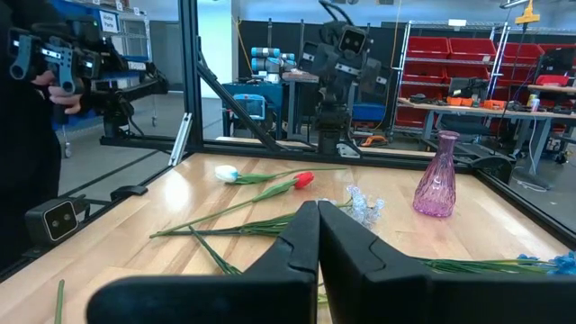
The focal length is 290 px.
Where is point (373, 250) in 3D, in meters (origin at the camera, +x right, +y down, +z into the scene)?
(0.020, 0.021, 0.068)

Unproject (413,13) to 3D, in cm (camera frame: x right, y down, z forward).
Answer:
(171.3, -206.1, 397.1)

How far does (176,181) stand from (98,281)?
29.6 cm

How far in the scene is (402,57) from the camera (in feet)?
12.921

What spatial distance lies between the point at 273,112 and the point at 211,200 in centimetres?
242.7

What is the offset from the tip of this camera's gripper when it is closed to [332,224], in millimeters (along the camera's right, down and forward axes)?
(2, -1, -24)

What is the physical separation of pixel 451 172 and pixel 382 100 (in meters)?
3.853

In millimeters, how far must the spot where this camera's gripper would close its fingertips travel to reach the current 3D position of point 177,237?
357

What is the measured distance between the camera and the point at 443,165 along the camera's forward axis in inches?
19.11

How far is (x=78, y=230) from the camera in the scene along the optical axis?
0.411m

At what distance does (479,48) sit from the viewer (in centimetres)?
354.9

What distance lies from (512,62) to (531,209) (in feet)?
13.193

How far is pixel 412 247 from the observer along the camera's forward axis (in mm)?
416

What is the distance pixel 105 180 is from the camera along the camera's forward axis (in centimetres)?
271.2

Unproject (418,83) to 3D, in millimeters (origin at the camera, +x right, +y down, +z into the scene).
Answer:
(1745, -1076, 3889)

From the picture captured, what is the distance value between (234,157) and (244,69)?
4.378 m

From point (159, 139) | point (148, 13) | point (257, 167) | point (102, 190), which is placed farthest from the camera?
point (148, 13)

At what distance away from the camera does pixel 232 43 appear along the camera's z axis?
4.749 m

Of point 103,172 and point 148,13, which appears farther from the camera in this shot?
point 148,13

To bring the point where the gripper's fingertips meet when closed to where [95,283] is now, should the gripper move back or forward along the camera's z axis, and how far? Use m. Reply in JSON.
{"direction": "forward", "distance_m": 0.210}

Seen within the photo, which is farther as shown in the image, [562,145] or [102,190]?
[562,145]

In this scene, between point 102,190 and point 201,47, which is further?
point 102,190

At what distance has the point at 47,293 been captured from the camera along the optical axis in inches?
11.83

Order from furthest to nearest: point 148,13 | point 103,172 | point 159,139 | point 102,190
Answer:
point 148,13 > point 103,172 > point 102,190 > point 159,139

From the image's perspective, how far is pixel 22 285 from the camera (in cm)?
30.8

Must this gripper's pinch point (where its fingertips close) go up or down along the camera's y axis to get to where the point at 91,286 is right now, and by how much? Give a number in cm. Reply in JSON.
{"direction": "down", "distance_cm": 11.7}

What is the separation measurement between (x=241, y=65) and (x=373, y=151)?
14.525 ft
